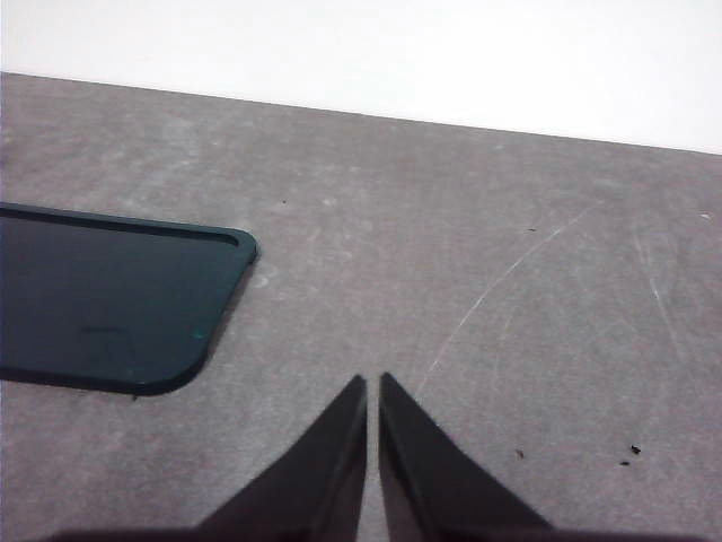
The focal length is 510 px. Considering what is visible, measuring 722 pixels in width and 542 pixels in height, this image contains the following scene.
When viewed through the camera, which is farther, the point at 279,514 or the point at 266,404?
the point at 266,404

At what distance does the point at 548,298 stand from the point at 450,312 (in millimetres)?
79

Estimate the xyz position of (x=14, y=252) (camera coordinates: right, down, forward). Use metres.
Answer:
(-0.240, -0.012, 0.344)

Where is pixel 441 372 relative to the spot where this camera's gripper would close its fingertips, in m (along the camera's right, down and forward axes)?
(0.040, 0.029, 0.170)

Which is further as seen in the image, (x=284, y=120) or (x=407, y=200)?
(x=284, y=120)

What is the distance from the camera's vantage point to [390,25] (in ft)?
2.041

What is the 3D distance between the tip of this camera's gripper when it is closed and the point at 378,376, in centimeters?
16.5

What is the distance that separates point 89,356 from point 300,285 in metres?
0.133

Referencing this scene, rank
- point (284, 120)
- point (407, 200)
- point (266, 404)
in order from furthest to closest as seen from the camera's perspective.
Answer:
1. point (284, 120)
2. point (407, 200)
3. point (266, 404)

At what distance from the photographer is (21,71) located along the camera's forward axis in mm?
675

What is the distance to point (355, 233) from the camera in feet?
1.376

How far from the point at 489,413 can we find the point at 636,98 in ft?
1.828

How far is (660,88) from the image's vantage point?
0.646 metres

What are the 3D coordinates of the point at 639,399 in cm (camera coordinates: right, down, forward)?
(15.3, 7.4, 29.1)

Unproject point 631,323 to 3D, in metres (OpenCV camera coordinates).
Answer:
(0.180, 0.037, 0.352)

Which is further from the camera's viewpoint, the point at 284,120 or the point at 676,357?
the point at 284,120

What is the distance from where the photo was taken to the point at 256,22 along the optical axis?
2.059 ft

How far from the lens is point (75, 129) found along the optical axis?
54.4 cm

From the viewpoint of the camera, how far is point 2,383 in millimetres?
255

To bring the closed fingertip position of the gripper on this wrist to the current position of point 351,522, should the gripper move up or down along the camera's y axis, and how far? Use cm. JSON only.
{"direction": "down", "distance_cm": 1.9}

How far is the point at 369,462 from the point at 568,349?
0.511 feet

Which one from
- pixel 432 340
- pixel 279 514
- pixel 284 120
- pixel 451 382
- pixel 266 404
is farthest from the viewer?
pixel 284 120

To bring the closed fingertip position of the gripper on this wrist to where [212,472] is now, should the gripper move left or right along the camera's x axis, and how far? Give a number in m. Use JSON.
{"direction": "left", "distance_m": 0.071}

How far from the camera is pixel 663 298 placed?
0.382 meters

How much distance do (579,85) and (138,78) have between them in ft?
1.872

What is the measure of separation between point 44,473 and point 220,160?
1.168ft

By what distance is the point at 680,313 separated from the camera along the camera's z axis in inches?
14.47
